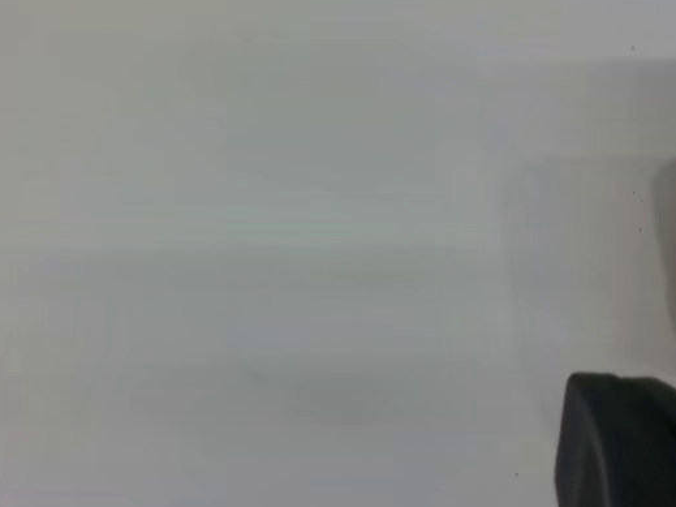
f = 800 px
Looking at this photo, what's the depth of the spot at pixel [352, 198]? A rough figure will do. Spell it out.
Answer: Four hundred thirty-four millimetres
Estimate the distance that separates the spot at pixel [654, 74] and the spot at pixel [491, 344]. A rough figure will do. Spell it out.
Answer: One hundred ninety-eight millimetres
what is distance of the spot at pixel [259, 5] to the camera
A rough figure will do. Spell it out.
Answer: Five hundred one millimetres
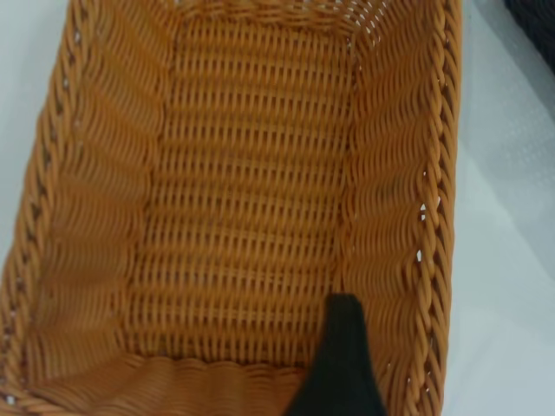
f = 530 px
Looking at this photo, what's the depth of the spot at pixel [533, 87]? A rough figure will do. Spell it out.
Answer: Four hundred ten millimetres
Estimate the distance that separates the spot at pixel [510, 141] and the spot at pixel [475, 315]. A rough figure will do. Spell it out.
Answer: One hundred thirty-four millimetres
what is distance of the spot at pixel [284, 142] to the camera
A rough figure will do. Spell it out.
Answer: Three hundred sixty millimetres
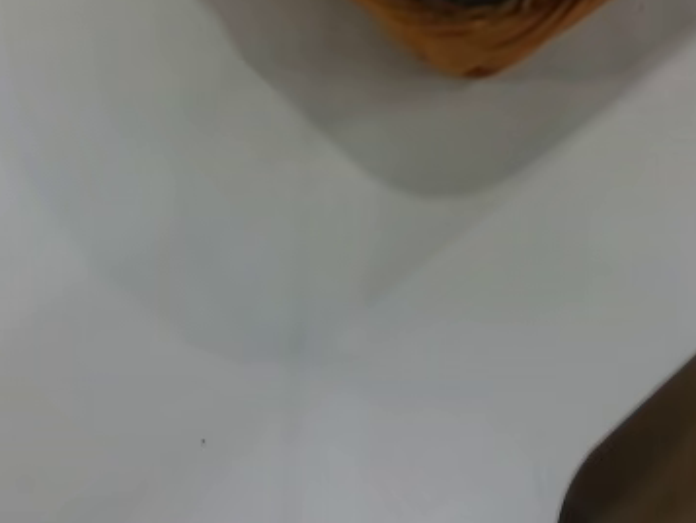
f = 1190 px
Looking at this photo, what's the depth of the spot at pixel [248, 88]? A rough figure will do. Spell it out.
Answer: Three hundred ninety-seven millimetres
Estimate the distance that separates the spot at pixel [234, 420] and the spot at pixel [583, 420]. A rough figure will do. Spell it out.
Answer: One hundred eight millimetres
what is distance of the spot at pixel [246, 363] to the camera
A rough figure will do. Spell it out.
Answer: Three hundred seventy-five millimetres
